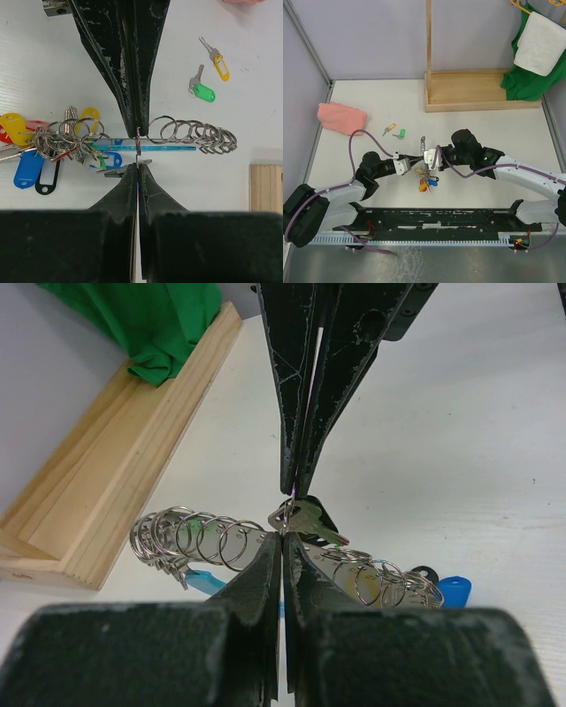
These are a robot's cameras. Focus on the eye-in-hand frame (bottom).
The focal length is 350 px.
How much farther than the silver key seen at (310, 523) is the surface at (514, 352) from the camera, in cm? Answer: My estimate is 19.6 centimeters.
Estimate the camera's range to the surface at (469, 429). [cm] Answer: 31.8 centimeters from the camera.
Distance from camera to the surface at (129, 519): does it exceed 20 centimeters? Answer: yes
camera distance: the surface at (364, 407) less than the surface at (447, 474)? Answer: no
